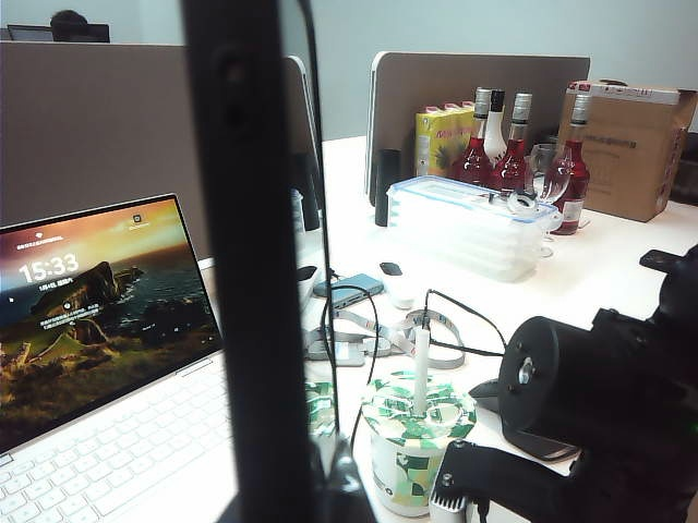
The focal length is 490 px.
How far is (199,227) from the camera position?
0.778 metres

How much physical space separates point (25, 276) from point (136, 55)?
32.7 cm

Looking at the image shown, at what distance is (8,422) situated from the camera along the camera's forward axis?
448 millimetres

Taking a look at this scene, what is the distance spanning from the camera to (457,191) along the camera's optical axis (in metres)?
0.918

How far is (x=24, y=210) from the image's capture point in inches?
23.34

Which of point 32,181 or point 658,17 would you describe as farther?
point 658,17

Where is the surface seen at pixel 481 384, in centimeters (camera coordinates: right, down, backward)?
(13.4, 13.2, -54.1)

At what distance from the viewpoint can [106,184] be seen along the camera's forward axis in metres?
0.654

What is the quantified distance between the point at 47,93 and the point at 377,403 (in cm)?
51.8

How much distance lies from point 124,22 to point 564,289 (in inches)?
164.99

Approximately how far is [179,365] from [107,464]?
14.2cm

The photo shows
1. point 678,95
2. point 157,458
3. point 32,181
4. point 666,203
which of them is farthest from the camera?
point 666,203

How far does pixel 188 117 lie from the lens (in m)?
0.707

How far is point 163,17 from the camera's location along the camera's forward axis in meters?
4.066

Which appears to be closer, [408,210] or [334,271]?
[334,271]

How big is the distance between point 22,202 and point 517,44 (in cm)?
205.8

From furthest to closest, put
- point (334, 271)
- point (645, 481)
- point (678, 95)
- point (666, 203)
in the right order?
1. point (666, 203)
2. point (678, 95)
3. point (334, 271)
4. point (645, 481)

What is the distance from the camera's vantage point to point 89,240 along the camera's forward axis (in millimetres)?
508

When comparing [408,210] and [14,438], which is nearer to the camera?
[14,438]

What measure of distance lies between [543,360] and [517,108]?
2.718ft

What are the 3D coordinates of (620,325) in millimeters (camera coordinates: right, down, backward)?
(129, 31, -246)

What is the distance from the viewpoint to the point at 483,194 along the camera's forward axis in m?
0.899

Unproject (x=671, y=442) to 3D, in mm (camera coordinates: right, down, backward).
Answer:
(147, 84, -233)
